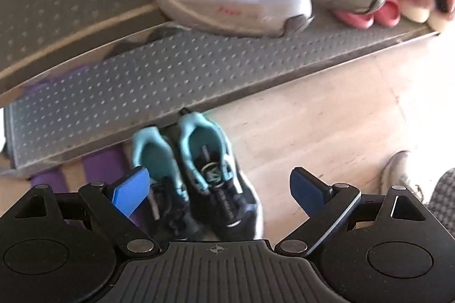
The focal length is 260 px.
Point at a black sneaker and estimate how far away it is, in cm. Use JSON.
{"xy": [224, 200], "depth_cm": 38.2}
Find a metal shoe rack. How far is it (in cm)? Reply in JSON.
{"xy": [56, 32], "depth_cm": 19.2}
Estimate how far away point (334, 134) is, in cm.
48.9
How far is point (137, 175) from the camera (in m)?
0.12
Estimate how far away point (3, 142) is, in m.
0.41
